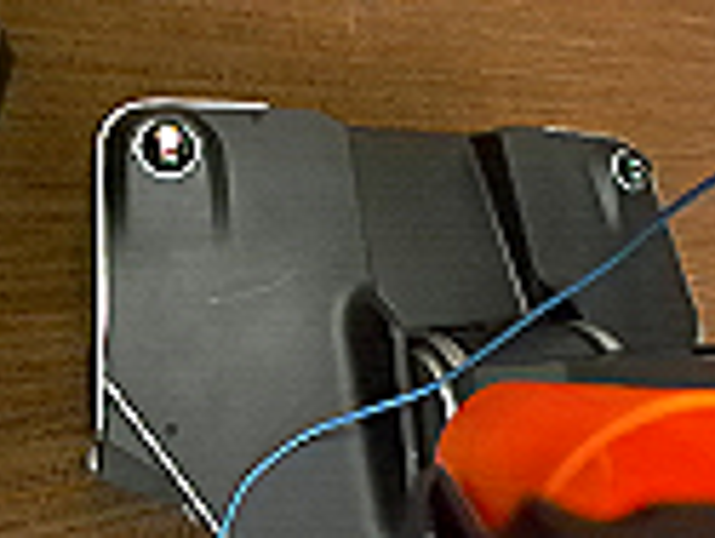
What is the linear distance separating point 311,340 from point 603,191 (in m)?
0.419

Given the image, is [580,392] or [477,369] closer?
[580,392]

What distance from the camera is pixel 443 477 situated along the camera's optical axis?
130 mm

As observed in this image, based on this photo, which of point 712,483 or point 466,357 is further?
point 466,357

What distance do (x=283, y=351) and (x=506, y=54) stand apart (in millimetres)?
672

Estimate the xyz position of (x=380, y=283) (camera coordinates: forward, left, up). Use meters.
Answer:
(0.516, -0.023, -0.014)

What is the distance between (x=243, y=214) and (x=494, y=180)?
0.304m

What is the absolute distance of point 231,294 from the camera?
1.442 ft

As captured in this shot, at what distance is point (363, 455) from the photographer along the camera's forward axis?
1.371ft

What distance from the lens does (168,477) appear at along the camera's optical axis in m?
0.388

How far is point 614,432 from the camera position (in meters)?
0.111

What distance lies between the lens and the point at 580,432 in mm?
116

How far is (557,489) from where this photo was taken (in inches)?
4.33

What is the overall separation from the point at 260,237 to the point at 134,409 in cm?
17.1

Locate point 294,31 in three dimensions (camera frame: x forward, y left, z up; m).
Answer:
(0.781, 0.094, 0.357)

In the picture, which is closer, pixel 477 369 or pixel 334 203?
pixel 477 369

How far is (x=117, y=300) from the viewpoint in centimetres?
41.3
